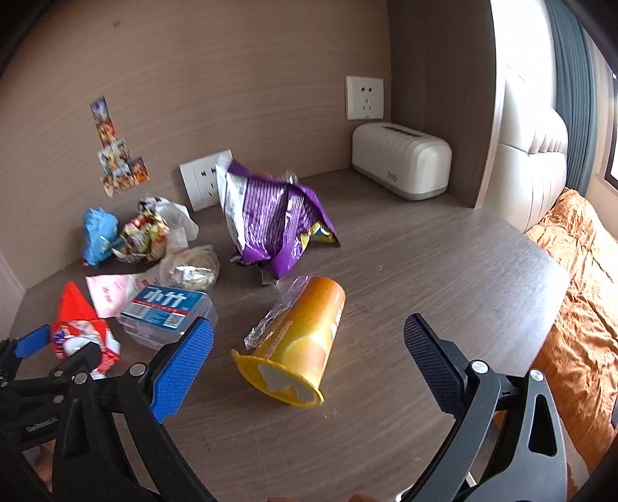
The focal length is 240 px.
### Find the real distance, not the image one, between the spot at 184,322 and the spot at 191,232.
I get 16.5 centimeters.

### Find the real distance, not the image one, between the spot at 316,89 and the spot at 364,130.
I get 11.1 centimeters.

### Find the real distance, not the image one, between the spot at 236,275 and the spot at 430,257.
I get 21.7 centimeters.

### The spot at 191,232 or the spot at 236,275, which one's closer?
The spot at 236,275 is closest.

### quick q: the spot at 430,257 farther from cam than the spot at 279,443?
Yes

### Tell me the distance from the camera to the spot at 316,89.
Looks like 33.1 centimeters.

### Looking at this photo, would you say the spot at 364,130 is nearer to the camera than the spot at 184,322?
No

